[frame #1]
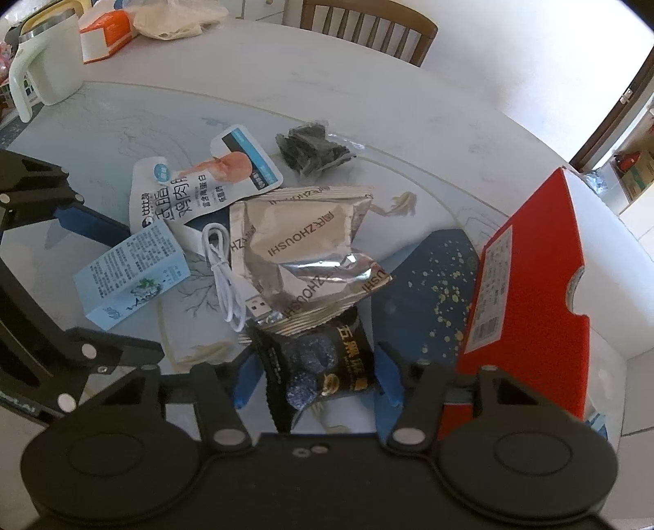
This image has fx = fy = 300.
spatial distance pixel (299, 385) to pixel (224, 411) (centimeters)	6
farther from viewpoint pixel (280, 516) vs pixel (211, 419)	pixel (211, 419)
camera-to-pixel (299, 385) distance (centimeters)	12
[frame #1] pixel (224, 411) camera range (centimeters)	6
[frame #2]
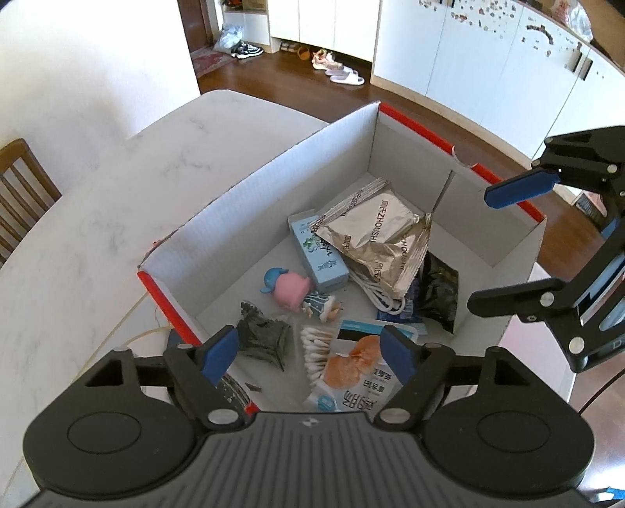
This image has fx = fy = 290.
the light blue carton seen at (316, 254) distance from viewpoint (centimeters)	26
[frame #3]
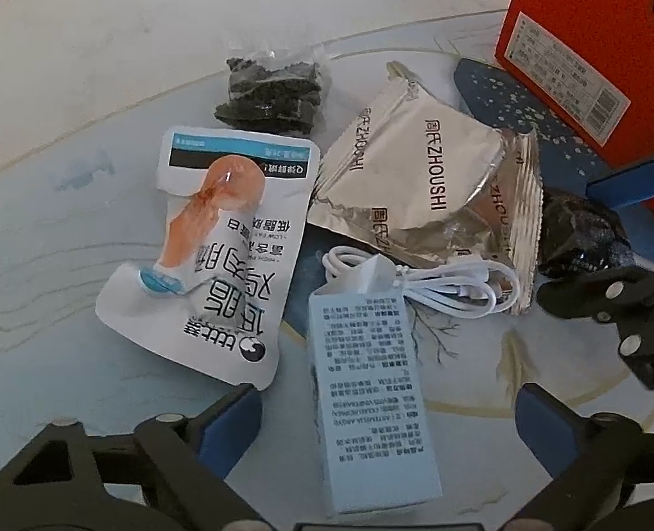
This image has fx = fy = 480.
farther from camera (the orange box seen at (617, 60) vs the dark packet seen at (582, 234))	orange box
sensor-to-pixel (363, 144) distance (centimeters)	20
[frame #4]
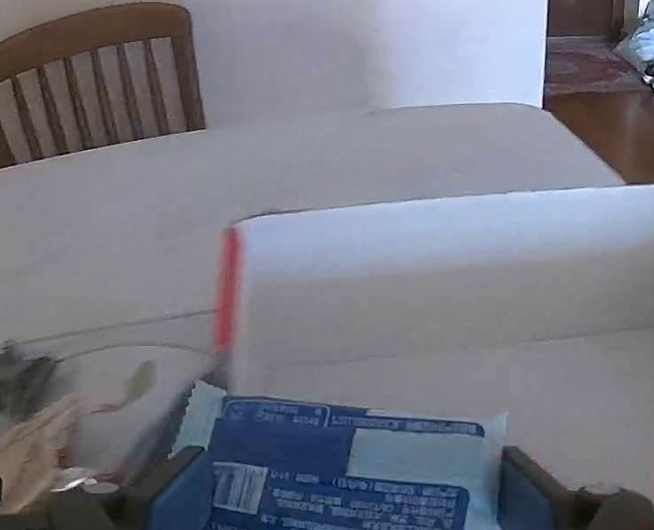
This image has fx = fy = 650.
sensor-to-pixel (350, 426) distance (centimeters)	13
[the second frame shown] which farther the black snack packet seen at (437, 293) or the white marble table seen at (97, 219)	white marble table
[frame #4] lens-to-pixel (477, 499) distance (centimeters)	12
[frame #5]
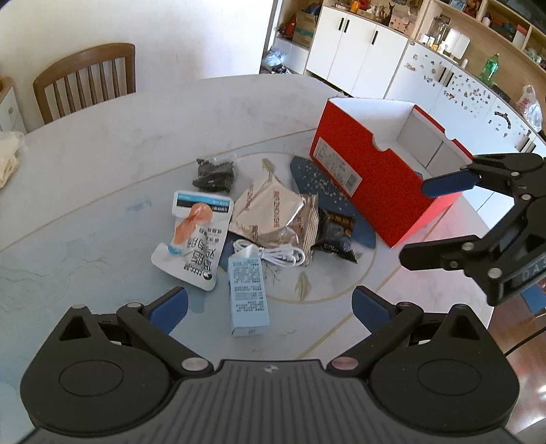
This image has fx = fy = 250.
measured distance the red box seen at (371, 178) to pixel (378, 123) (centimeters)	19
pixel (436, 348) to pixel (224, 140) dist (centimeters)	40
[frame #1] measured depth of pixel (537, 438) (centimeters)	5
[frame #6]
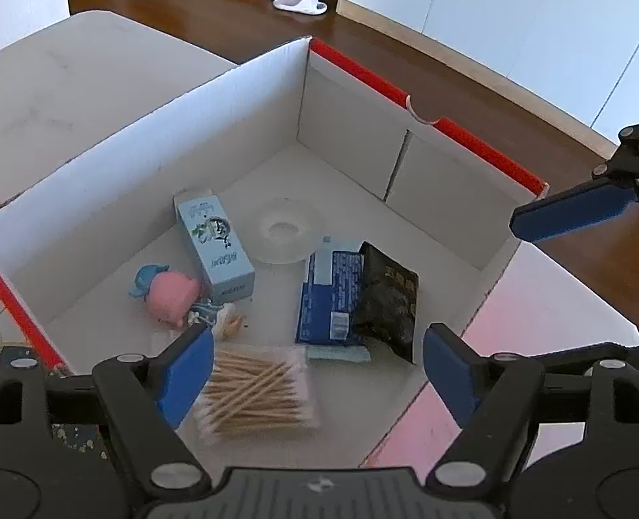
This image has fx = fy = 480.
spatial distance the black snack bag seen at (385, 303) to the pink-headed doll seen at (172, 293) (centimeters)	13
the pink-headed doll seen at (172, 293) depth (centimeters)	29
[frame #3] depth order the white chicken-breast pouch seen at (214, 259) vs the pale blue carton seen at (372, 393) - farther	white chicken-breast pouch
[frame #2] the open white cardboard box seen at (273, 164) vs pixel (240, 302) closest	open white cardboard box seen at (273, 164)
